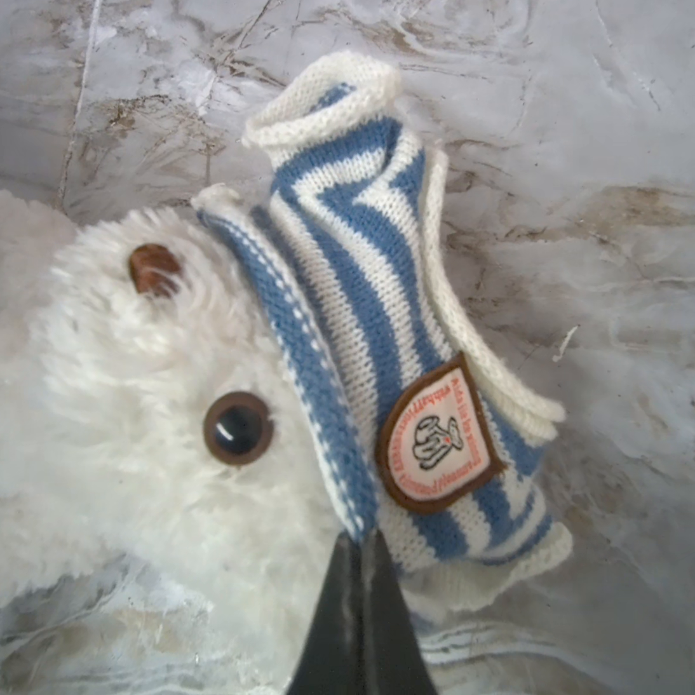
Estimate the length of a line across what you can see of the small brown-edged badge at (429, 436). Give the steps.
True span ≈ 3.2 cm
Opposite edges: (411, 384), (453, 502)
Apparent span = √((453 − 411)² + (502 − 384)²) = 125 px
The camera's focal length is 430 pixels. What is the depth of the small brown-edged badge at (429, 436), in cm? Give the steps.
Distance = focal length × true span ÷ apparent span = 430 × 3.2 ÷ 125 = 11.0 cm
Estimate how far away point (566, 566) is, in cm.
16.1
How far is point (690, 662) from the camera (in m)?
0.15
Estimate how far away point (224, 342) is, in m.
0.11
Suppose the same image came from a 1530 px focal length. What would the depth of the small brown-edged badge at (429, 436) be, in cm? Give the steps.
Distance = focal length × true span ÷ apparent span = 1530 × 3.2 ÷ 125 = 39.2 cm
